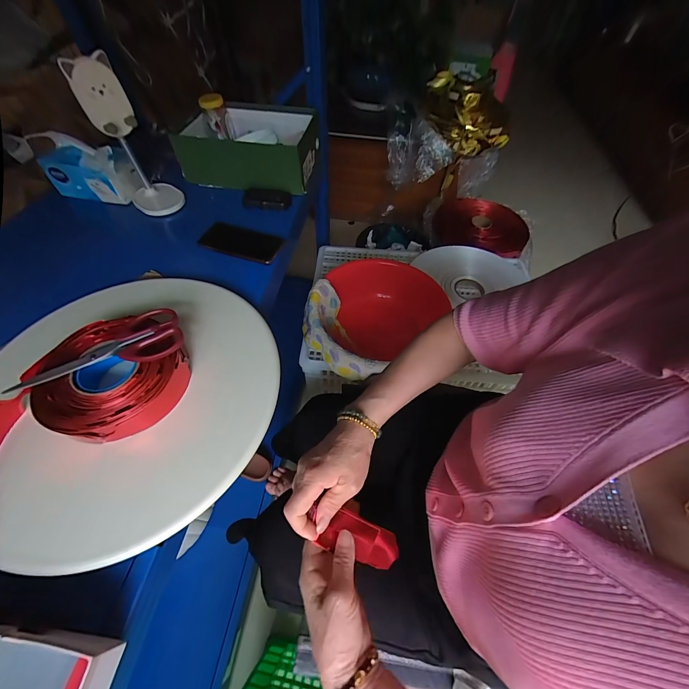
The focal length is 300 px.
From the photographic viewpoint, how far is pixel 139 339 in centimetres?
39.6

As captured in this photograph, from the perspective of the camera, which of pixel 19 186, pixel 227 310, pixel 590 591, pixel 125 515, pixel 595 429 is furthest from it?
pixel 19 186

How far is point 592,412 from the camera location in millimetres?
197

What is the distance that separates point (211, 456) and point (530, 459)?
1.169 feet

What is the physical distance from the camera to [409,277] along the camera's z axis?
79.3cm

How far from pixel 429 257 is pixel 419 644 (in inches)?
34.13

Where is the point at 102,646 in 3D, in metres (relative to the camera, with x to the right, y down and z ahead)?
(-0.218, 0.273, 0.270)

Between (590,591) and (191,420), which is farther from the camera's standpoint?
(191,420)

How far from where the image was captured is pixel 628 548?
165mm

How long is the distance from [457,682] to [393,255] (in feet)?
3.026

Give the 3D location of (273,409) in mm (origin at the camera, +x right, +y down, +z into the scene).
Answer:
(-104, 95, 438)

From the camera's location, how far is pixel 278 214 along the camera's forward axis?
2.333ft

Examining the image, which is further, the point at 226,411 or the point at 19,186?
the point at 19,186

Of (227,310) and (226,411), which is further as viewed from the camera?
(227,310)

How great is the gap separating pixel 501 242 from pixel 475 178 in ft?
1.322

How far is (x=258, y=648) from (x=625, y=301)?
0.954 m

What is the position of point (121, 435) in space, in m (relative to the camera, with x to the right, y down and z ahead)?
(-0.278, 0.113, 0.373)

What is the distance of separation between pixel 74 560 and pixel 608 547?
0.459 meters

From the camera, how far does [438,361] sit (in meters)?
0.365

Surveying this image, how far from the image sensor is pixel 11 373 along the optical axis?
43.0 centimetres

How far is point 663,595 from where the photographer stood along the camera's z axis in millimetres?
143

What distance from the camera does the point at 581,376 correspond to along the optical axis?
21.6cm

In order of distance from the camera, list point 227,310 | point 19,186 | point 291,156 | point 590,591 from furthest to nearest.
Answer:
point 19,186 → point 291,156 → point 227,310 → point 590,591
